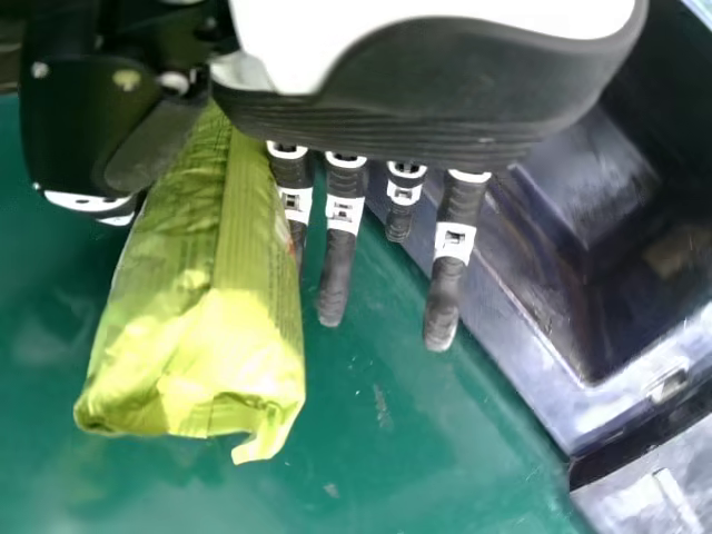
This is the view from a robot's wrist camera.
1. Taking point (17, 333) as the reference, how far behind it is point (597, 328) in depth? Answer in meters.
0.203
2. Taking point (645, 476) as the reference, how far behind it is point (522, 284) in depth? Answer in meters.
0.093
3. Taking point (88, 475) as the reference, how far behind it is point (642, 353) in depth? Answer in meters.
0.117
4. How much is the distance from point (645, 476) to point (71, 230)? Answer in meters.
0.288
5. What's the range from the camera to point (71, 230)? Answer in meters.
0.118
